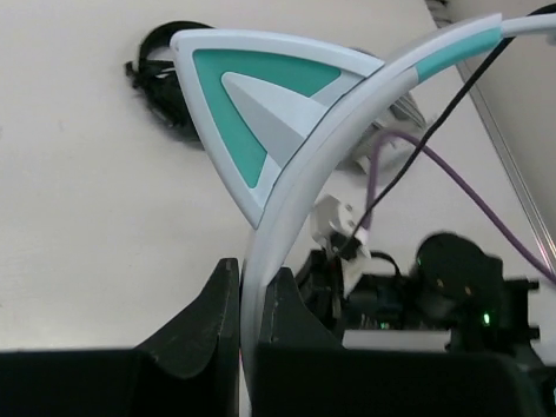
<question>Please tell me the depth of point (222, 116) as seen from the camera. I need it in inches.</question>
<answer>4.8 in</answer>
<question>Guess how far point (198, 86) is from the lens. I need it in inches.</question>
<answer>4.8 in</answer>
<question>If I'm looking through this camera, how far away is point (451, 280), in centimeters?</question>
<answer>36.7 cm</answer>
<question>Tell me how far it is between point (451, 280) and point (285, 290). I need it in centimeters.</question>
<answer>28.9 cm</answer>
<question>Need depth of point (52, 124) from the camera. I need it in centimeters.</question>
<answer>54.9 cm</answer>
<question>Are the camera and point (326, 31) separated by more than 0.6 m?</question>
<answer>yes</answer>
